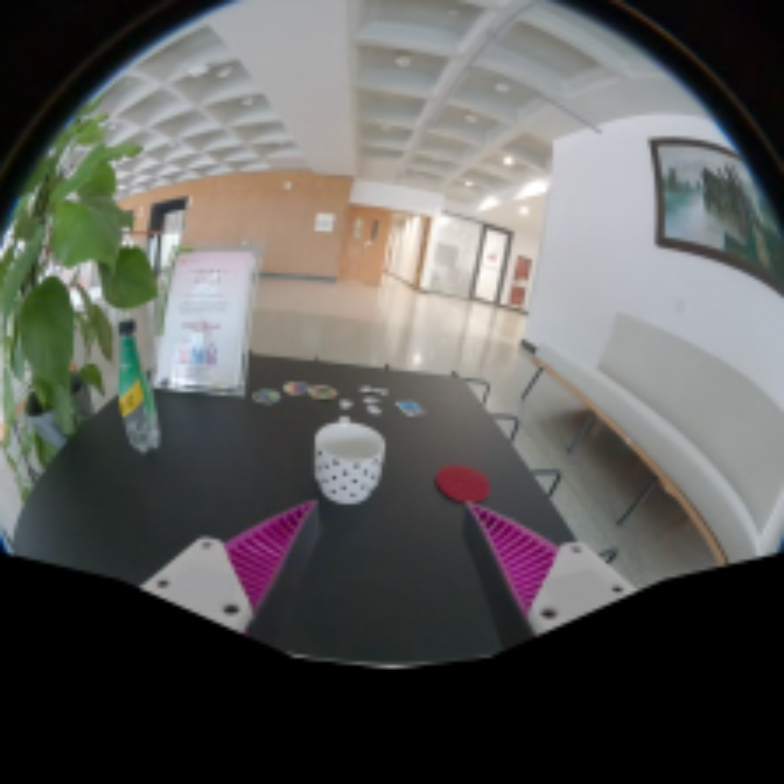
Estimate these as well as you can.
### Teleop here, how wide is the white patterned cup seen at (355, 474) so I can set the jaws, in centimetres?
8.1 cm

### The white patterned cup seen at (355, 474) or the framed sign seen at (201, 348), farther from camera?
the framed sign

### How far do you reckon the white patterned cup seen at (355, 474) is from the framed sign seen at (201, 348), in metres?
0.460 m

